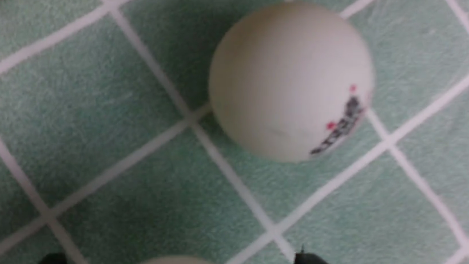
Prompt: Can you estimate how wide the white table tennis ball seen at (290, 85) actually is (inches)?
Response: around 1.5 inches

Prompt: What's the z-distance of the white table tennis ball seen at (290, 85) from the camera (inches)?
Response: around 4.6 inches

